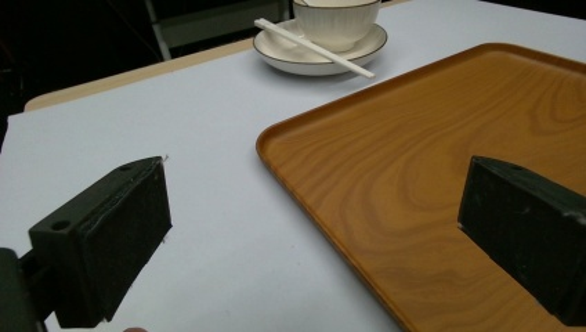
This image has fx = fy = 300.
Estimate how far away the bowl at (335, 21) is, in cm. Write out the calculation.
Real size ≈ 9.6 cm
Opposite edges: (299, 26), (372, 26)
Apparent size = 372 - 299 = 73 px
Distance from the camera = focal length · real size / apparent size = 300 · 9.6 / 73 = 39.5 cm
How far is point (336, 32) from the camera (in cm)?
38.1
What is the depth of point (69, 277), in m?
0.06
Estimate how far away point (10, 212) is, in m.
0.24
